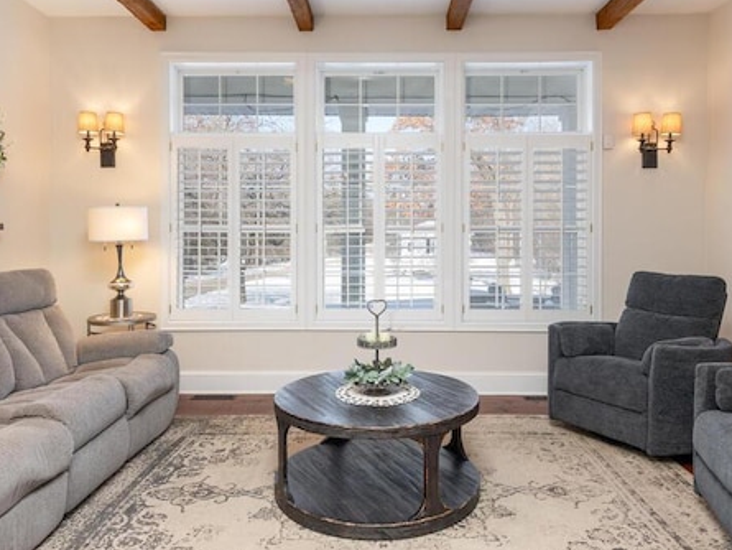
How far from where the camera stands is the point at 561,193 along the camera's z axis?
465 centimetres

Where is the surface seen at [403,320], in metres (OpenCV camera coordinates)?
(0.30, 0.36, 4.73)

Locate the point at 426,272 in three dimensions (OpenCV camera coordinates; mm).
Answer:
(489, -20, 4733)

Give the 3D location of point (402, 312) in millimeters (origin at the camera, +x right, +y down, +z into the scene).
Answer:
(292, 296, 4751)

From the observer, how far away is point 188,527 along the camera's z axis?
2.64 metres

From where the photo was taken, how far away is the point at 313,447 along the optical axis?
3.38 m

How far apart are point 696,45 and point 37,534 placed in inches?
208

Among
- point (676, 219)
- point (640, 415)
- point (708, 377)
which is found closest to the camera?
point (708, 377)

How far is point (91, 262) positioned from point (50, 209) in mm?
519

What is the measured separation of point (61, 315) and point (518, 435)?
9.87ft

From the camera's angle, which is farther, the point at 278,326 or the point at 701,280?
the point at 278,326

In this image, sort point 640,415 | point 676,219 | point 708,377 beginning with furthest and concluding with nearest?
point 676,219
point 640,415
point 708,377

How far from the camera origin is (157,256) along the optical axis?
15.5ft

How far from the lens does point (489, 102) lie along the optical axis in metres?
4.74

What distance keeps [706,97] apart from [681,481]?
10.0 feet

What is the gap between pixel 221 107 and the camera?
4.82m

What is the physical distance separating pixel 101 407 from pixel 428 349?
2.56 m

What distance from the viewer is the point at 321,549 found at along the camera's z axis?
2439mm

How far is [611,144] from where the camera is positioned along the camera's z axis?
4610 millimetres

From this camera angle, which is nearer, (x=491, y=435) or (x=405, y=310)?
(x=491, y=435)

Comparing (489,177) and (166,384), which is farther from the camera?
(489,177)

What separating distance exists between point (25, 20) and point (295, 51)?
1.95 meters

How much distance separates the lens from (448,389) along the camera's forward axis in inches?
121
